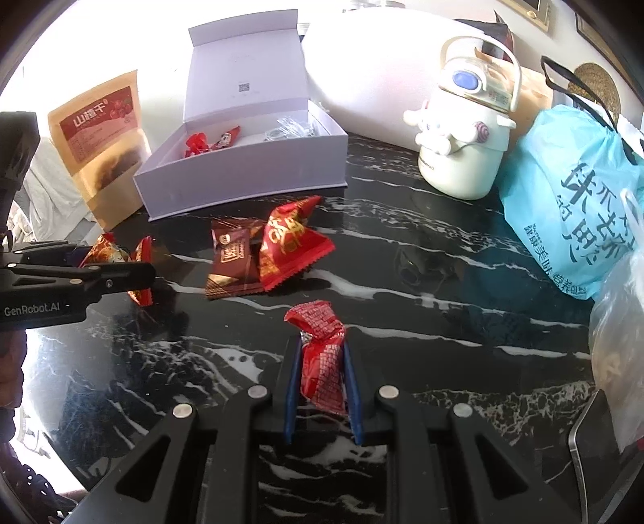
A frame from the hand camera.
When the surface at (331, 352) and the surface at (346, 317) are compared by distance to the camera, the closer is the surface at (331, 352).
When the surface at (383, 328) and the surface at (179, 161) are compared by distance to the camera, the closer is the surface at (383, 328).
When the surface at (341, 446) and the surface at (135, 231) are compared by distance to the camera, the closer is the surface at (341, 446).
